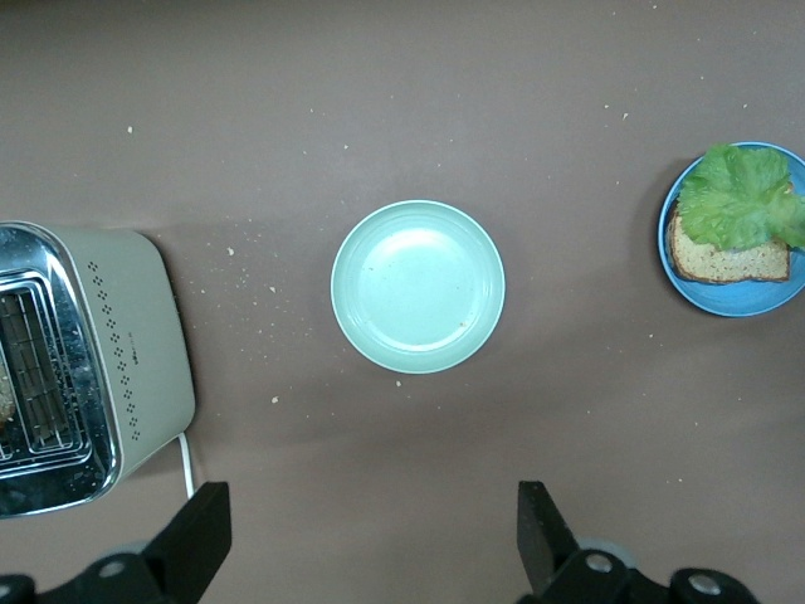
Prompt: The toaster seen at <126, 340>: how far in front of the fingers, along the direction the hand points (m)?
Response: The toaster seen at <126, 340> is 0.289 m ahead.

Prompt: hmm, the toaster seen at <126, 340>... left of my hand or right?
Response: Left, I think.

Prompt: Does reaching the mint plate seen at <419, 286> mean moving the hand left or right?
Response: Right, that's it.

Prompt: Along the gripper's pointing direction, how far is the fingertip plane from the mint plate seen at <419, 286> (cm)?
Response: Still 41.7 cm.

